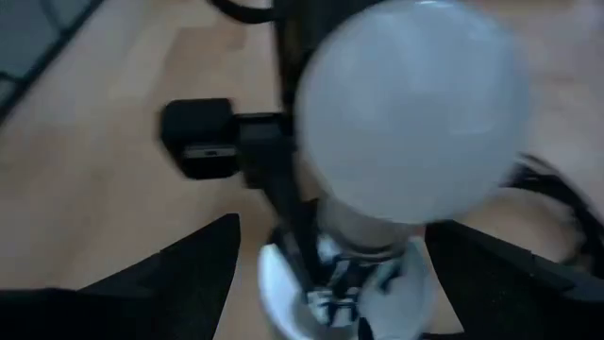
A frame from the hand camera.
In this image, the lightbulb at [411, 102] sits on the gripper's right.
